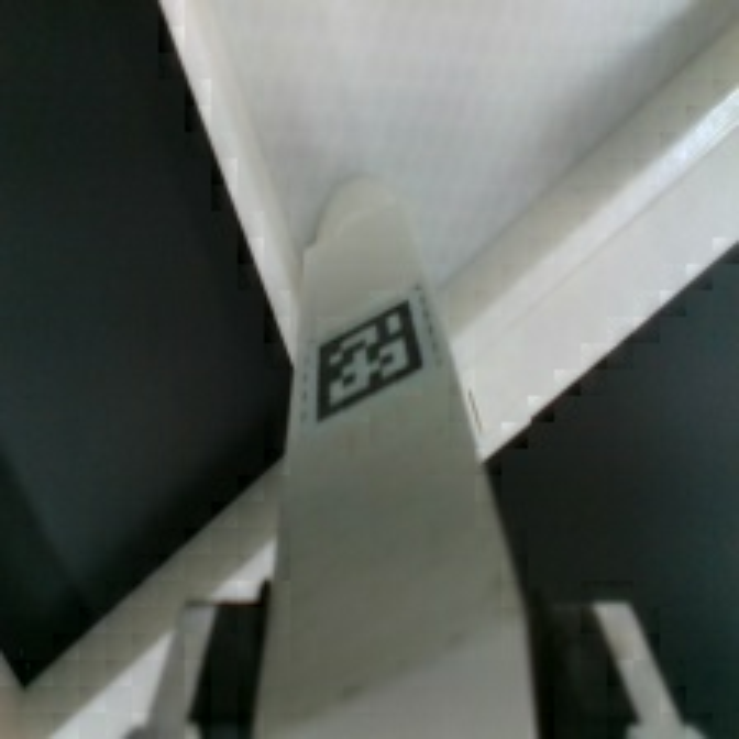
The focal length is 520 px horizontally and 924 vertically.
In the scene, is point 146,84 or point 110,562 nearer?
point 146,84

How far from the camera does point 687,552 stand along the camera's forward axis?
23.1cm

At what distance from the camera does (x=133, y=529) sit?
20.0 centimetres

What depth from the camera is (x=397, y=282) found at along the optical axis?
0.114 metres

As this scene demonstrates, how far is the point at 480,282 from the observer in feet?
0.574

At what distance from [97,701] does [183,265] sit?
90 mm

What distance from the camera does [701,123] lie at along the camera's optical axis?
160 mm

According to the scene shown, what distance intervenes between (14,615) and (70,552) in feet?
0.094

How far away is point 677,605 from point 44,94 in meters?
0.274

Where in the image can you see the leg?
[371,430]

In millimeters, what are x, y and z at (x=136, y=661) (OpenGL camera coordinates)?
(-82, -58, -181)

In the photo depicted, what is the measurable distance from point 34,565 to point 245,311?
0.101 m

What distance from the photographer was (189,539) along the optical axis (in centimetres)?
20.4

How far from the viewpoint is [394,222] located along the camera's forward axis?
13.3 centimetres

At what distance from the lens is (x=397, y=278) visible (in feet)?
0.377

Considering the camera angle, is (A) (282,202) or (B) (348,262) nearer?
(B) (348,262)

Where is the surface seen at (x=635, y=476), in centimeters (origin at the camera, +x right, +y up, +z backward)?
(10.8, -2.6, -21.7)

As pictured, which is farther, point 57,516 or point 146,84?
point 57,516
